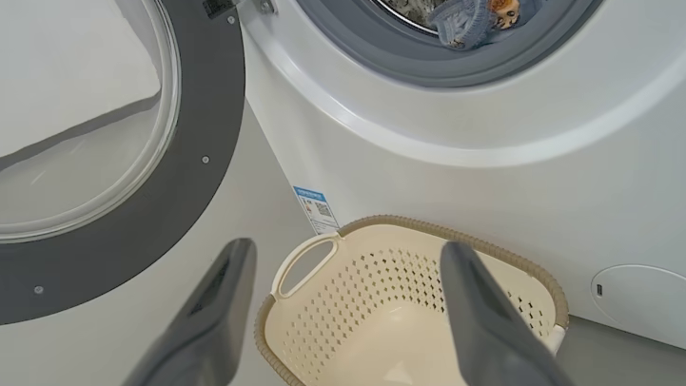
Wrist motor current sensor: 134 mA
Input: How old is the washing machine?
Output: I can't tell the machine's age from a photo.
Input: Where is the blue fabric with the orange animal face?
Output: inside the machine's round opening
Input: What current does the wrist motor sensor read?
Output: The wrist motor current sensor reads 134 mA.
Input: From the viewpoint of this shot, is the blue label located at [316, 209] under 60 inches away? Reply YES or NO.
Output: YES
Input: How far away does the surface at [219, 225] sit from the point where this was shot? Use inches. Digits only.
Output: 36.5
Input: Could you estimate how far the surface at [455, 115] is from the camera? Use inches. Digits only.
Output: 17.6
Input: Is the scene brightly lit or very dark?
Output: fairly bright, with soft light
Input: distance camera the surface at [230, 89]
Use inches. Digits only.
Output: 20.0
